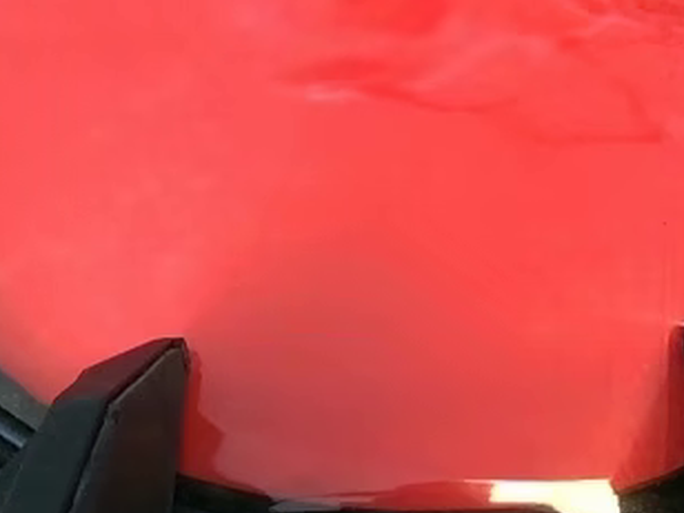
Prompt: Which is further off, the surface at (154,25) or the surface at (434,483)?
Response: The surface at (154,25) is the farther one.

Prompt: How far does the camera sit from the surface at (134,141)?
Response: 146 mm.

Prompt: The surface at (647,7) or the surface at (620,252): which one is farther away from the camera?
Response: I think the surface at (647,7).

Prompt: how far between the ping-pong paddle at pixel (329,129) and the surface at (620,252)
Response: They're about 50 mm apart.

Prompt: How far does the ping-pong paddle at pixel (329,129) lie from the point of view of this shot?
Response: Roughly 144 mm.

